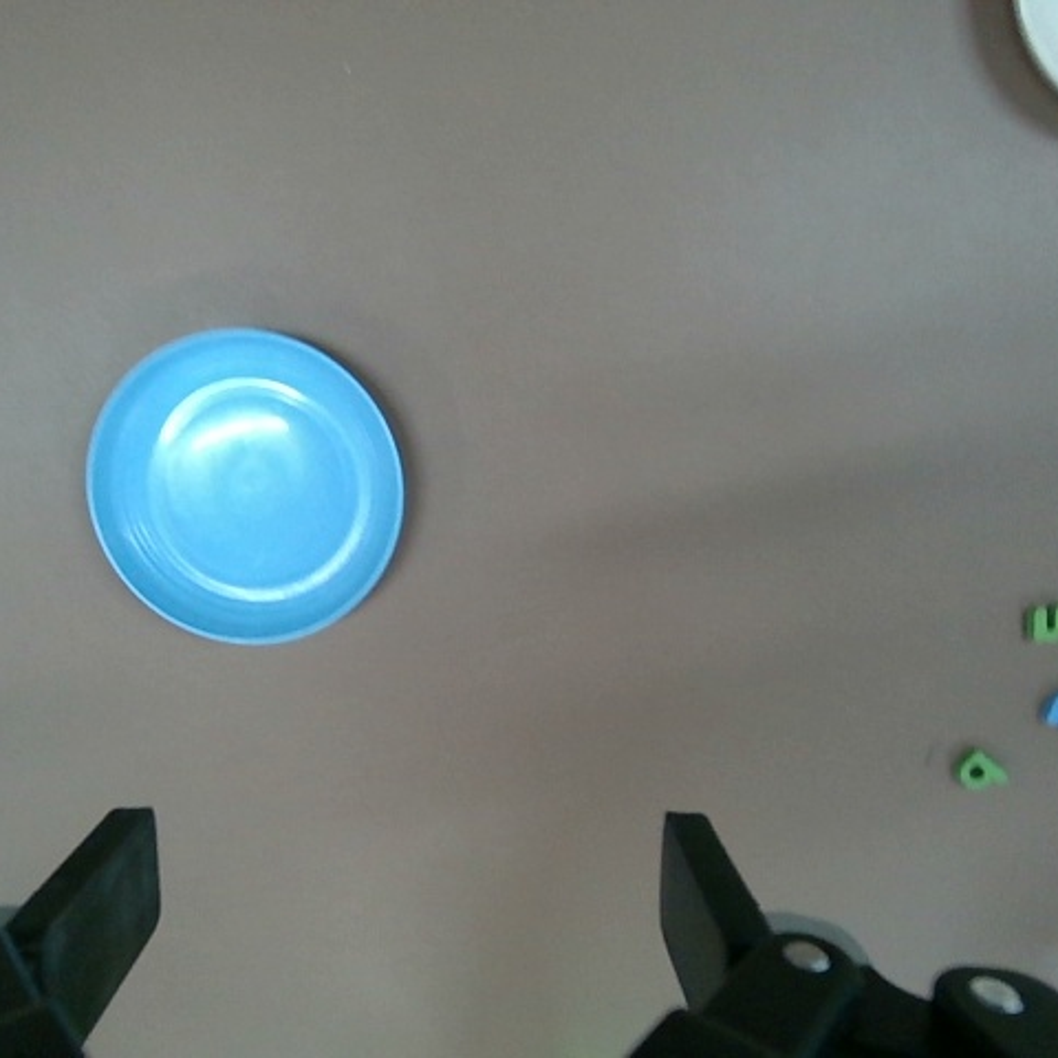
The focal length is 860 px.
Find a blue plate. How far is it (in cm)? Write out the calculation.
Pixel: (243, 483)
Edge pixels: (155, 351), (335, 621)
Size in pixels = √((335 - 155)² + (621 - 351)²) = 324 px
True size ≈ 20.1 cm
Distance from the camera = focal length × true size / size in pixels = 860 × 20.1 / 324 = 53.4 cm
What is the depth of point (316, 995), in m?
0.640
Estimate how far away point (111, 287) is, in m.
0.537
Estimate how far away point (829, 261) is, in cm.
53.6
